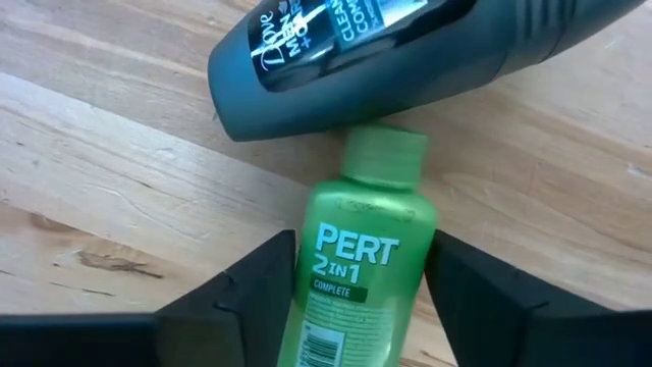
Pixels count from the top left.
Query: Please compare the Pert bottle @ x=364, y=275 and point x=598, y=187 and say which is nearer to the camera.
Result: the Pert bottle @ x=364, y=275
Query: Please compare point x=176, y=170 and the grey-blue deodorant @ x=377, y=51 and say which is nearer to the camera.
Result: the grey-blue deodorant @ x=377, y=51
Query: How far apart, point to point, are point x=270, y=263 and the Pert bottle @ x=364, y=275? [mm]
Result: about 25 mm
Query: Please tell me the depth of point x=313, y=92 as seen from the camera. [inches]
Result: about 3.1 in
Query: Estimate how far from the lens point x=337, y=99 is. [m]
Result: about 0.077 m
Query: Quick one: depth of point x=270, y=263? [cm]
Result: about 7.8 cm
